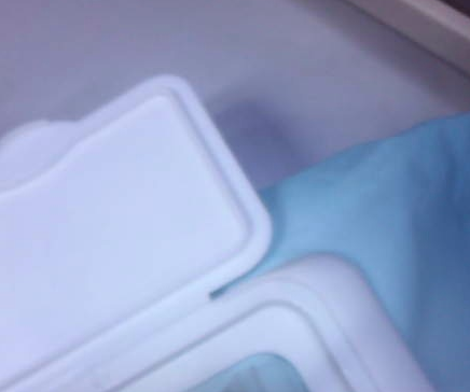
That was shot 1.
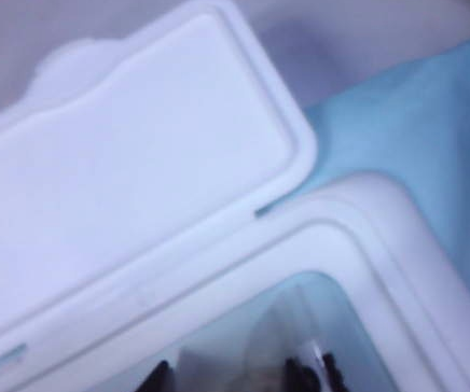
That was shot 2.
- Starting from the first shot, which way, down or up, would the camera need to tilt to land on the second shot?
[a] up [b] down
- [b] down
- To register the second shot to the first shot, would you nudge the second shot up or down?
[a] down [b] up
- [a] down
